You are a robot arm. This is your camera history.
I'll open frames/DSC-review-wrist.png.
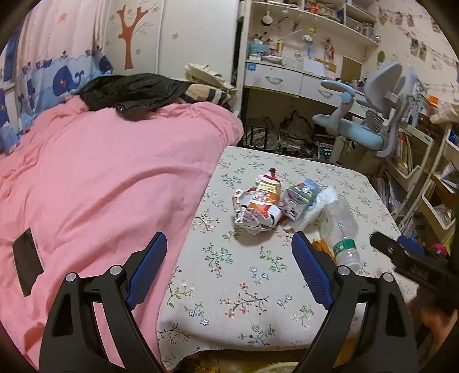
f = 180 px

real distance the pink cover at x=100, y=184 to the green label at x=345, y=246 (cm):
40
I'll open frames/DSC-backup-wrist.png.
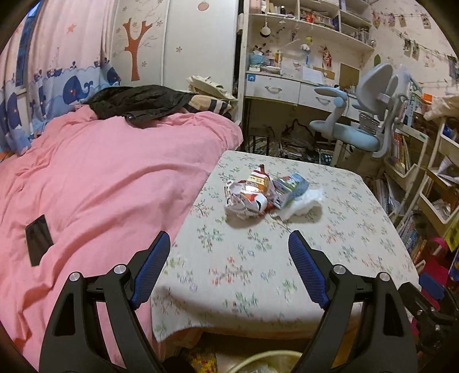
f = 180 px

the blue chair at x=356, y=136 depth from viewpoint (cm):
66
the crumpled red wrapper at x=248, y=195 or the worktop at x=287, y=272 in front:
worktop
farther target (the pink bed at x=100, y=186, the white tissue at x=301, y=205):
white tissue
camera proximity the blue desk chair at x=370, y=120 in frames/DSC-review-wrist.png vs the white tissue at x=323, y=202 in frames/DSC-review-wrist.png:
white tissue
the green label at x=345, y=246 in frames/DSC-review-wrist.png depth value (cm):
21
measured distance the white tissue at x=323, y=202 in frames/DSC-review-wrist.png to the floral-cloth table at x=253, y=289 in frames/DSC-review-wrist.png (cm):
19
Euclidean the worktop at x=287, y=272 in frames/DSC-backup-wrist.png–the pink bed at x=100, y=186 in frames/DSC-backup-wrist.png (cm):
34
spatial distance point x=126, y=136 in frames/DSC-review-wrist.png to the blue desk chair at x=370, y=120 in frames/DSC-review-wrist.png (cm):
97
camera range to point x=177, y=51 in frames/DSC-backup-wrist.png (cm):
105
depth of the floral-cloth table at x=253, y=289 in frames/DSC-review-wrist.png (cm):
20
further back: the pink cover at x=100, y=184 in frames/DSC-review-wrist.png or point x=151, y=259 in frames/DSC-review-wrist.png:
pink cover at x=100, y=184 in frames/DSC-review-wrist.png
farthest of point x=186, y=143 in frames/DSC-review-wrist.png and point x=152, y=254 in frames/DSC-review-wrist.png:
point x=186, y=143 in frames/DSC-review-wrist.png
